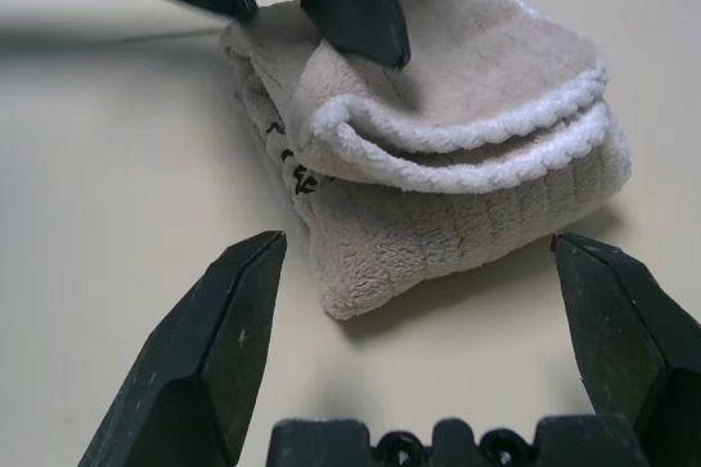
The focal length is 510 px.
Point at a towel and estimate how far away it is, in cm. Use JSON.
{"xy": [431, 167], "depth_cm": 14.7}
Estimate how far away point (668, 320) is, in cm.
8.2
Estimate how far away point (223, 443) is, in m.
0.083
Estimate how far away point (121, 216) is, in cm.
19.8
